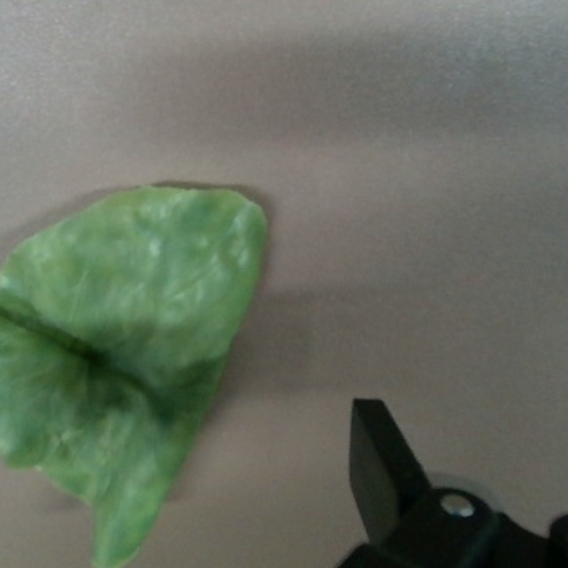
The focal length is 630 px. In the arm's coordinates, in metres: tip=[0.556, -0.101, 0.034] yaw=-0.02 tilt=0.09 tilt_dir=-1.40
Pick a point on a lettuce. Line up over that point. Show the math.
Lettuce: at (102, 339)
Going straight down, the gripper lands at: (170, 390)
Error right in the image: about -0.020 m
Error up in the image: about 0.015 m
Image right, in the arm's axes = (cos(yaw), sin(yaw)) = (cos(-0.02), sin(-0.02)) = (1.000, -0.020)
Image up, in the arm's axes = (-sin(yaw), cos(yaw)) = (0.020, 1.000)
Move = error right * image right + error up * image up = -0.020 * (1.000, -0.020) + 0.015 * (0.020, 1.000) = (-0.020, 0.015) m
Target = tip + move = (0.556, -0.101) + (-0.020, 0.015) = (0.536, -0.086) m
Distance to move = sqrt((-0.020)^2 + 0.015^2) = 0.025 m
Lined up to begin with (within 0.02 m)? 0.025 >= 0.02, so no
